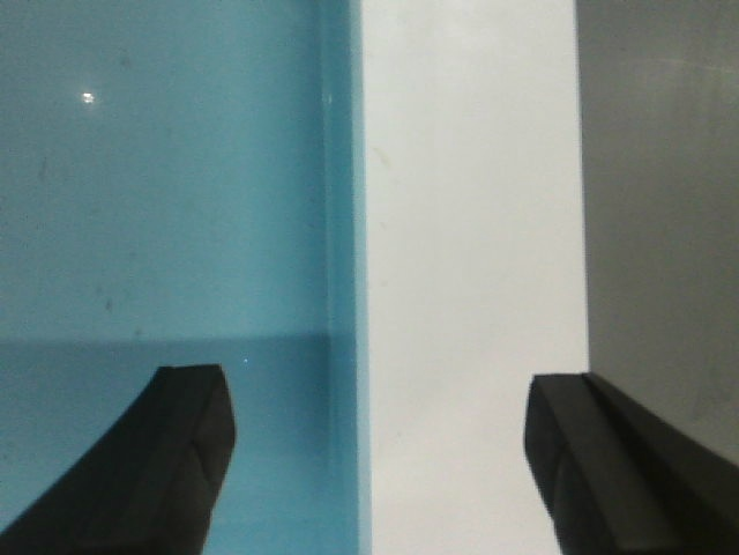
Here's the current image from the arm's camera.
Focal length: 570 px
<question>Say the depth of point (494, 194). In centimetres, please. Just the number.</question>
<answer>29.9</answer>
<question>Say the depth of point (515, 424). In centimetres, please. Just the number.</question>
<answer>30.3</answer>
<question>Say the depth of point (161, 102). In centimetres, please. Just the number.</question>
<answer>27.3</answer>
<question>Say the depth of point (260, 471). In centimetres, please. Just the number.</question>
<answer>27.5</answer>
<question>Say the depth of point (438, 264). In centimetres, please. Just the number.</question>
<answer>29.5</answer>
